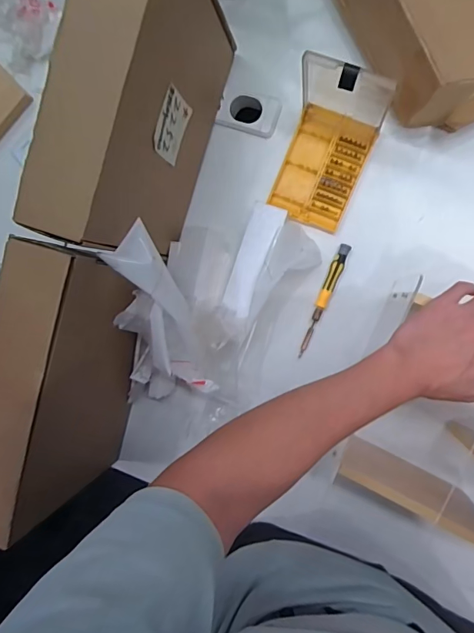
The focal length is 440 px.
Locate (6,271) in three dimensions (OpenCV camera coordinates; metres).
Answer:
(-0.235, -0.046, 0.451)

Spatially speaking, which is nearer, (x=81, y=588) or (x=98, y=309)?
(x=81, y=588)

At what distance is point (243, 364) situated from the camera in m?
0.693

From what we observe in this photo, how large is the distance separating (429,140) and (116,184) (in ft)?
1.476

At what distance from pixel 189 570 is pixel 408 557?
509 millimetres

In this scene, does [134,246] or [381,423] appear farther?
[381,423]

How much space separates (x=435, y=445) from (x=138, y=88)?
1.995 ft

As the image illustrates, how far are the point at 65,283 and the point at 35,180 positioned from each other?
10.7cm

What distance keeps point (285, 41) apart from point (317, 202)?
0.811 feet

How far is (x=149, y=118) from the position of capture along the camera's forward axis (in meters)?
0.488

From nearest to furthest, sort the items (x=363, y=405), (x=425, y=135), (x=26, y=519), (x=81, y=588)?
1. (x=81, y=588)
2. (x=363, y=405)
3. (x=26, y=519)
4. (x=425, y=135)

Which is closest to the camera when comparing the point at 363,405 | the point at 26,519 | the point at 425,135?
the point at 363,405

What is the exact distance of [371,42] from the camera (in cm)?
58.4

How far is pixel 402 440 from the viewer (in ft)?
2.145

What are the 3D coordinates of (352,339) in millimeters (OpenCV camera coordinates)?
(175, 36, 672)

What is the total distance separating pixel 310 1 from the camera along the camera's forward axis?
0.644m

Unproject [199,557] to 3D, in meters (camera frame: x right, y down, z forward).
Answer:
(-0.025, 0.162, 0.296)

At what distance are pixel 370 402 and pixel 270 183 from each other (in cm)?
38.2

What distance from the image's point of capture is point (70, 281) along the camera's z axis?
44.9cm

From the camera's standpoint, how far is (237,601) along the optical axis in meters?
0.498

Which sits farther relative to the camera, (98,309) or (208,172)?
(208,172)

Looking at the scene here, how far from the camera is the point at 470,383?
0.460 m

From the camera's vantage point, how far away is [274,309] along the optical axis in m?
0.680
